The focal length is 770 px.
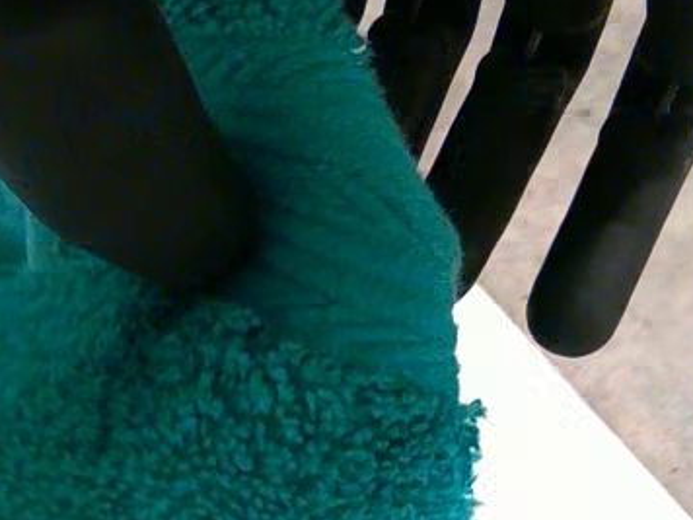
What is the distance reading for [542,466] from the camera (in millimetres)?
531

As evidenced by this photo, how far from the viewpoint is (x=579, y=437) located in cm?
60.6

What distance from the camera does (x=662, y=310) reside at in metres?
0.620

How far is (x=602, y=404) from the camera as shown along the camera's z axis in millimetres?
655

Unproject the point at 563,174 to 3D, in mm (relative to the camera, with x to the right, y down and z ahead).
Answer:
(180, -70, 647)

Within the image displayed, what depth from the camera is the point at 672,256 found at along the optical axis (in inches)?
24.08

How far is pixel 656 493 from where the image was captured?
2.031ft

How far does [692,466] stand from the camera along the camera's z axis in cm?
62.4

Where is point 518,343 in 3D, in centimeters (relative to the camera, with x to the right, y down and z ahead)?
(14.8, 7.2, 65.9)

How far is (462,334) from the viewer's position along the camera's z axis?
1.974 ft

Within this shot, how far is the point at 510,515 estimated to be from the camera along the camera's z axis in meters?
0.464
